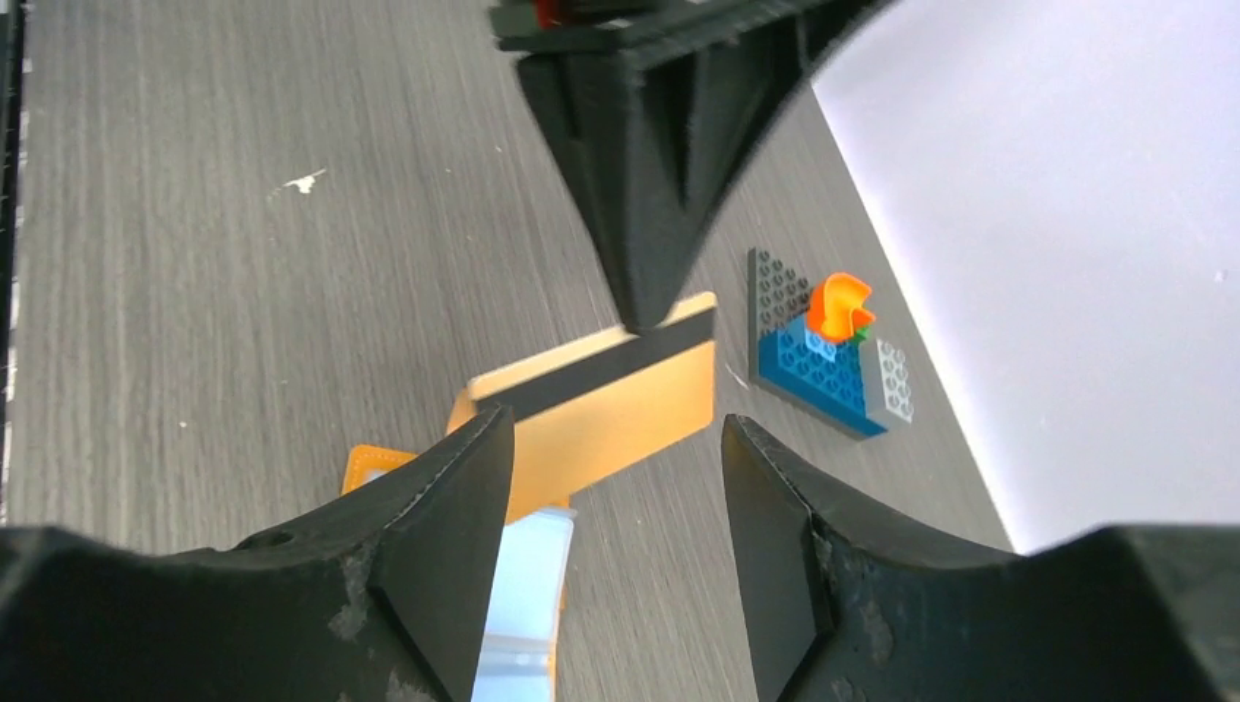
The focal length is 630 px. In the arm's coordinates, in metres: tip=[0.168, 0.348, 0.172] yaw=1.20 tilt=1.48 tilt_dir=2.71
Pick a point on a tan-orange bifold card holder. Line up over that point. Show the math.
Tan-orange bifold card holder: pixel (609, 395)
Where the gripper would land: (383, 564)
Offset right in the picture ≈ 0.017 m
Offset up in the picture ≈ 0.025 m
Picture right, in the arm's axes = (cos(yaw), sin(yaw)) = (cos(1.20), sin(1.20)) = (0.362, 0.932)
Picture up, in the arm's axes = (-sin(yaw), cos(yaw)) = (-0.932, 0.362)
Move = offset right × picture right + offset up × picture up = 0.017 × (0.362, 0.932) + 0.025 × (-0.932, 0.362) = (-0.017, 0.025) m
Target = tip + move = (0.168, 0.348) + (-0.017, 0.025) = (0.151, 0.373) m
Length of the move = √((-0.017)² + 0.025²) = 0.030 m
Lined up before moving (within 0.02 m)? 0.030 ≥ 0.02, so no
